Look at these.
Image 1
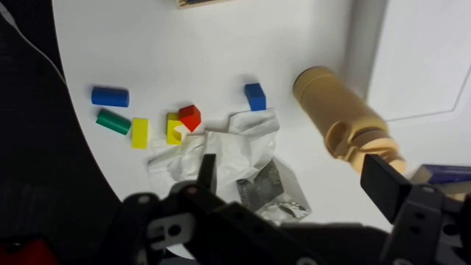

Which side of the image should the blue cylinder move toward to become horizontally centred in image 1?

right

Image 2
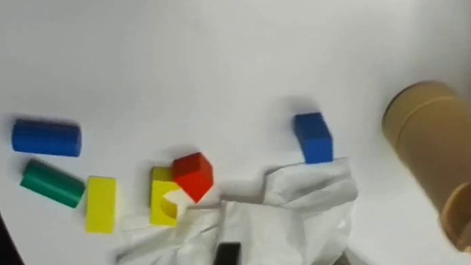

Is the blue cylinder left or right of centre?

left

